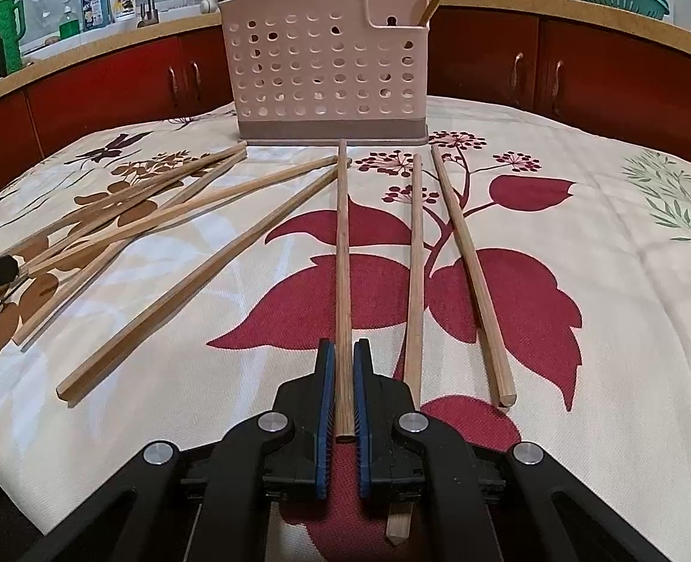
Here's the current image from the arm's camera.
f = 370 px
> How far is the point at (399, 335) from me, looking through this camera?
I'd estimate 0.143 metres.
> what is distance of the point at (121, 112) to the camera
Roughly 0.688 metres.
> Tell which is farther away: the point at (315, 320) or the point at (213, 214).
The point at (213, 214) is deeper.
